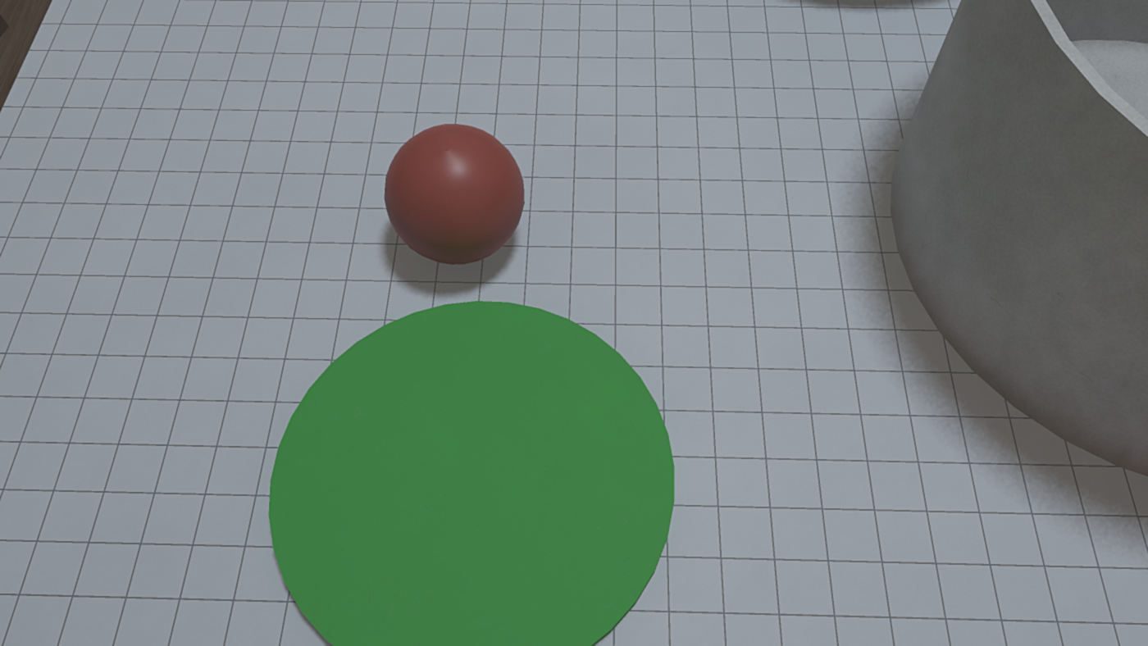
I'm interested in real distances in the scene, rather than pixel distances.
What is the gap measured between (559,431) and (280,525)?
0.074 meters

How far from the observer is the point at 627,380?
0.793 ft

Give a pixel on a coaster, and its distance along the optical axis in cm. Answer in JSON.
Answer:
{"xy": [472, 484], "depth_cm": 22.7}

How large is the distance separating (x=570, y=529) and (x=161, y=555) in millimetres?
103

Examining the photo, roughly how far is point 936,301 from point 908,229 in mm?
23

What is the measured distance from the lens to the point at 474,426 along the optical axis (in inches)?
9.26

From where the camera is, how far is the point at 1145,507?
0.745 feet

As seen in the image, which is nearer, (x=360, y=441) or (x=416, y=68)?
(x=360, y=441)

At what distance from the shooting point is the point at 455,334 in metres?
0.249

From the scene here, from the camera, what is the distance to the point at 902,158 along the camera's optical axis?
269 mm

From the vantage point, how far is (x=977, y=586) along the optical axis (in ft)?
0.714

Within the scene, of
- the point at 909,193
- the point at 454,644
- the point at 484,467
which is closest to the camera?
the point at 454,644

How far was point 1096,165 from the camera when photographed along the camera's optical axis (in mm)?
178

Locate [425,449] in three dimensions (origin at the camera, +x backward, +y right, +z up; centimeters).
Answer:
(-23.2, -3.9, -3.3)

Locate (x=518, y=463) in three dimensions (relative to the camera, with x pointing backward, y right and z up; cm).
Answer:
(-23.0, -1.4, -3.7)

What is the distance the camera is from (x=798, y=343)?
25.2 centimetres

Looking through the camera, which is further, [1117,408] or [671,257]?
[671,257]

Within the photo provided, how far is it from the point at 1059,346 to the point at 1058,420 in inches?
1.13
